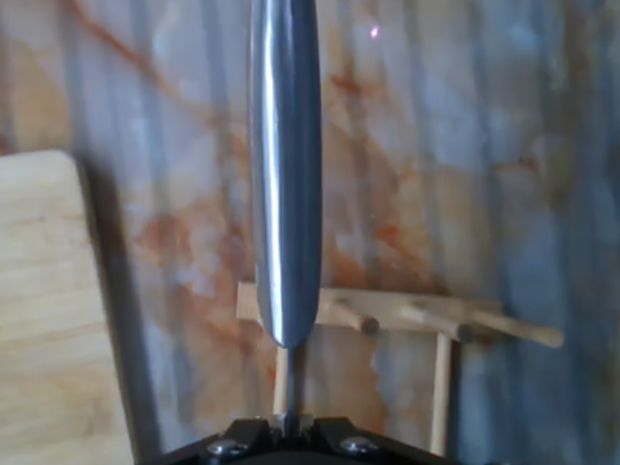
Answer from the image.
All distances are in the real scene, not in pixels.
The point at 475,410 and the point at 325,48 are two hundred thirty-seven millimetres apart.
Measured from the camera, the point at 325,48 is four hundred twelve millimetres away.
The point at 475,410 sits four hundred twenty-two millimetres from the camera.
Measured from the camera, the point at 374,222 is four hundred fifteen millimetres away.
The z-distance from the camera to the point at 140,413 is three hundred ninety-seven millimetres.
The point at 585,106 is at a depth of four hundred thirty-two millimetres.
